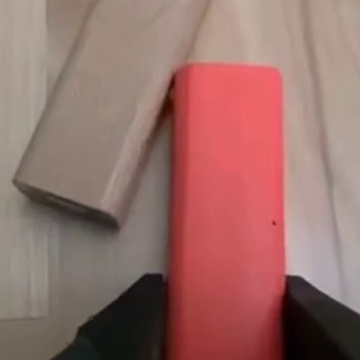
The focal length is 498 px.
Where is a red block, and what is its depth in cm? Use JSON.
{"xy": [224, 236], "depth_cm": 9.7}
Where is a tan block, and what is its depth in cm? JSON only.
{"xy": [123, 74], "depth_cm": 10.2}
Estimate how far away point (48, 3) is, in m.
0.12
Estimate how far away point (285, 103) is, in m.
0.11
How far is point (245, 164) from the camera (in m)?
0.10
